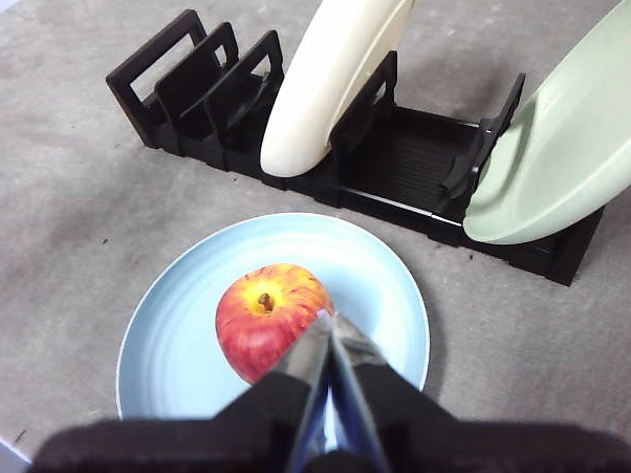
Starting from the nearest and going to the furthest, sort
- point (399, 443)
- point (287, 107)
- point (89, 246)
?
point (399, 443)
point (287, 107)
point (89, 246)

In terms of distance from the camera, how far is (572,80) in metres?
0.344

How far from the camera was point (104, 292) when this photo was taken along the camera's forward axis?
37.7 cm

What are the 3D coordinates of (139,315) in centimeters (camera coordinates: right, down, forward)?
(-12.0, 5.4, 33.0)

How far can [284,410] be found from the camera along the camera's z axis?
8.2 cm

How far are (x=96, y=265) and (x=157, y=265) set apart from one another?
0.175 ft

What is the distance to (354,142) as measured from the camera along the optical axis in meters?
0.391

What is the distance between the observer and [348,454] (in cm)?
7.8

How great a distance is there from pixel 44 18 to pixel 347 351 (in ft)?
2.565

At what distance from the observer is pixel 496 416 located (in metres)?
0.273

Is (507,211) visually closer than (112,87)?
Yes

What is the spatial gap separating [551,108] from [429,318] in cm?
18.8

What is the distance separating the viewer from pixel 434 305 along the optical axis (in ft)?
1.059

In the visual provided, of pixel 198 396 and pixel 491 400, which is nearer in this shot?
pixel 491 400

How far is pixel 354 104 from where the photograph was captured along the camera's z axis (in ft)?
1.126

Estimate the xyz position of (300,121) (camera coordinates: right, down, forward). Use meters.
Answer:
(-0.009, -0.067, 0.273)

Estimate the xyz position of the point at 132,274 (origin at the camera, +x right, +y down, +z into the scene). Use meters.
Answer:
(-0.146, 0.030, 0.383)

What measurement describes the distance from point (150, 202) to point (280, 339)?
0.236 m

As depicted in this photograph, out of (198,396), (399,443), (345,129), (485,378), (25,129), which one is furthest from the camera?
(25,129)

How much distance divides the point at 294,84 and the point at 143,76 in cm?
36.1

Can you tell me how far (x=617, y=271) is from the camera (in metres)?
0.312

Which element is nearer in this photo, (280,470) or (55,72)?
(280,470)

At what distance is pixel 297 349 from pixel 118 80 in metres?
0.390
